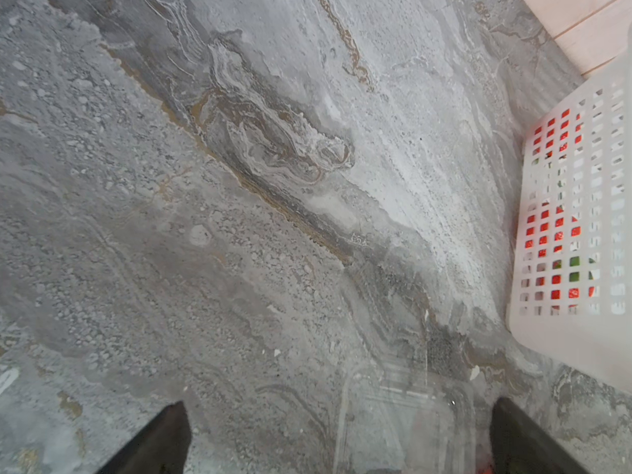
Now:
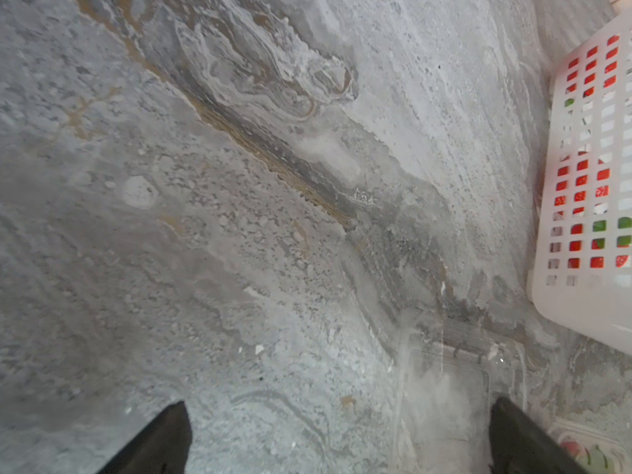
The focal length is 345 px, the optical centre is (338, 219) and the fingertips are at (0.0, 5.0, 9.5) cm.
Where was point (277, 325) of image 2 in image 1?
[291, 335]
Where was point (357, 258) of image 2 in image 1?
[353, 287]
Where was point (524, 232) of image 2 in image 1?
[502, 270]
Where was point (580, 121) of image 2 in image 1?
[544, 177]
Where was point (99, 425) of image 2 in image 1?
[166, 396]
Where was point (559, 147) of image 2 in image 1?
[529, 199]
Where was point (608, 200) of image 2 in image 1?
[564, 243]
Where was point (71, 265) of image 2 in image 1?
[156, 283]
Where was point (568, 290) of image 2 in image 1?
[537, 319]
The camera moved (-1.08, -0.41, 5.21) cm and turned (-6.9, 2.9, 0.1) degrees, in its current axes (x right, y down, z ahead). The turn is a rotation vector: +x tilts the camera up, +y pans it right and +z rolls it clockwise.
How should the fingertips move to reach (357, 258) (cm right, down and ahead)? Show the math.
In image 1: (353, 287)
Lens distortion: small
Without the rotation = (353, 287) rotated by (6.9, -2.9, -0.1) degrees = (335, 245)
Disparity in x = 335 - 357 = -22 px
Pixels from centre = 335 - 338 = -3 px
Depth = (focal length · move right - pixels from centre · move ahead) / disparity = (345 · (-1.08) - (-3) · 5.21) / (-22) = (-372.6 - (-15.63)) / (-22) = -356.97 / (-22) = 16.2 cm
Right of the camera = (x - centre x) · depth / focal length = (357 - 338) · 16.2 / 345 = 0.9 cm
Down from the camera = (y - centre y) · depth / focal length = (258 - 219) · 16.2 / 345 = 1.8 cm
Offset = (right, down, depth) - fingertips = (0.9, 1.8, 16.2) - (0.0, 5.0, 9.5) = (0.9, -3.2, 6.7) cm
Between the fingers? no
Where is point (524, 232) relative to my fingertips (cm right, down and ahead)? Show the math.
In image 1: (502, 270)
Lens distortion: small
Without the rotation = (502, 270) rotated by (6.9, -2.9, -0.1) degrees = (480, 227)
Disparity in x = 480 - 524 = -44 px
Pixels from centre = 480 - 338 = 142 px
Depth = (focal length · move right - pixels from centre · move ahead) / disparity = (345 · (-1.08) - 142 · 5.21) / (-44) = (-372.6 - 739.82) / (-44) = -1112.42 / (-44) = 25.3 cm
Right of the camera = (x - centre x) · depth / focal length = (524 - 338) · 25.3 / 345 = 13.6 cm
Down from the camera = (y - centre y) · depth / focal length = (232 - 219) · 25.3 / 345 = 1.0 cm
Offset = (right, down, depth) - fingertips = (13.6, 1.0, 25.3) - (0.0, 5.0, 9.5) = (13.6, -4.0, 15.8) cm
Between the fingers? no
